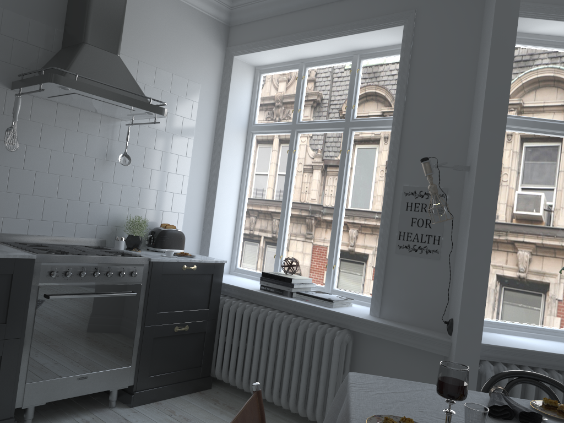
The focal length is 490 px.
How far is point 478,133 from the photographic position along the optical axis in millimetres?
2783

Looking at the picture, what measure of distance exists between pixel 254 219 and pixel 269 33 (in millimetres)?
1679

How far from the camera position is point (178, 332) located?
143 inches

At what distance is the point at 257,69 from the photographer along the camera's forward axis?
4.75 meters

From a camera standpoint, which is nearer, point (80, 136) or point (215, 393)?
point (80, 136)

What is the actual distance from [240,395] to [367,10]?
10.2ft

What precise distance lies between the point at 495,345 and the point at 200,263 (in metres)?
2.11

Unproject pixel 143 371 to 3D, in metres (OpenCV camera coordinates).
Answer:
(-0.97, 1.12, 3.42)

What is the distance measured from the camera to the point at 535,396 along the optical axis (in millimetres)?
2873

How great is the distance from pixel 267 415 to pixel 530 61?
3.08 metres

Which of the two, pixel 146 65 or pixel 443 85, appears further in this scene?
pixel 146 65

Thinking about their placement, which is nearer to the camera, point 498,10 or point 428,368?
point 498,10

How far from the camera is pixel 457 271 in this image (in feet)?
9.54

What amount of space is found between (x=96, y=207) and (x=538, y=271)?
10.5ft

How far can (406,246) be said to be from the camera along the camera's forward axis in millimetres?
3237

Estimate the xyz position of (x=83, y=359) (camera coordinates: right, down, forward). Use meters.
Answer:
(-1.25, 0.94, 3.08)

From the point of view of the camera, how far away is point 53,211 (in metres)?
3.47

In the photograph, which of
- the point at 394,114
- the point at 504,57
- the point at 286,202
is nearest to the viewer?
the point at 504,57

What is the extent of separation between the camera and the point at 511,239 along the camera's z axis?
3316 millimetres

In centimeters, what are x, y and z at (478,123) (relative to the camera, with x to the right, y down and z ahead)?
(113, -50, 280)

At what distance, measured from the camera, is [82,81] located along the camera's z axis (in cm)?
307

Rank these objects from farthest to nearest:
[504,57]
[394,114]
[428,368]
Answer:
[394,114]
[428,368]
[504,57]

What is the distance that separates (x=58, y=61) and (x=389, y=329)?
2.76 meters
